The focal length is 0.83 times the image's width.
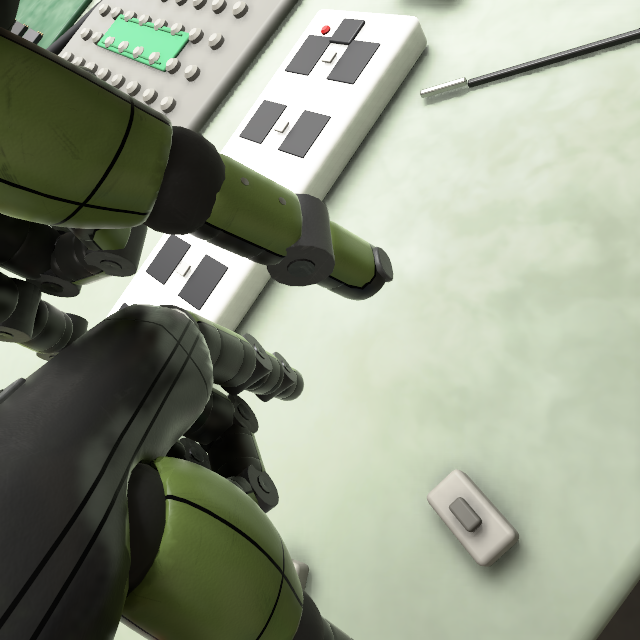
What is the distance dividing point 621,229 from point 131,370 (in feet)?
1.119

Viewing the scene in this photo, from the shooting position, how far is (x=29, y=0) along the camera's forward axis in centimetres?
110.0

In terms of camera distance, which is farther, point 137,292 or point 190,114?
point 190,114

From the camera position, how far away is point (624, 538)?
285 mm

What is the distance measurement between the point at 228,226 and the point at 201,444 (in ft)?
0.297

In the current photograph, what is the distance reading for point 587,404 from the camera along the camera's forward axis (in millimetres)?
318

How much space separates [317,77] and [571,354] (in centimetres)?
34.1

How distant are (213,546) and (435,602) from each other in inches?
10.70

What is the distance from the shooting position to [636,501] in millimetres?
288

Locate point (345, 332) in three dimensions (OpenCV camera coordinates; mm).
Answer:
(20, 10, 422)

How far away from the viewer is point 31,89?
0.088m

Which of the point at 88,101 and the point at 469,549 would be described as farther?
the point at 469,549

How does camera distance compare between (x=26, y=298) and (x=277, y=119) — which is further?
(x=277, y=119)

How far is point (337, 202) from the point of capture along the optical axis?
0.479 m

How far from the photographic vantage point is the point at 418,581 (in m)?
0.326

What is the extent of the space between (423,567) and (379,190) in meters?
0.293

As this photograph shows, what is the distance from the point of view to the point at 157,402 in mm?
107

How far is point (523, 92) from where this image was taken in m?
0.426

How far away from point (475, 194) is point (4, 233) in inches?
13.40

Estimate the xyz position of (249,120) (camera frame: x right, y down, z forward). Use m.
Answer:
(-0.069, -0.197, 0.531)

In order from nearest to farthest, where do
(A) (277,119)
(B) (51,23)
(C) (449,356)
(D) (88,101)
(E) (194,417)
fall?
1. (D) (88,101)
2. (E) (194,417)
3. (C) (449,356)
4. (A) (277,119)
5. (B) (51,23)

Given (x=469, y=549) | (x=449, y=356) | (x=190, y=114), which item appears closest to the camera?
(x=469, y=549)

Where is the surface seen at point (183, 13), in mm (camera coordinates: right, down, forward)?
(-184, -413, 727)
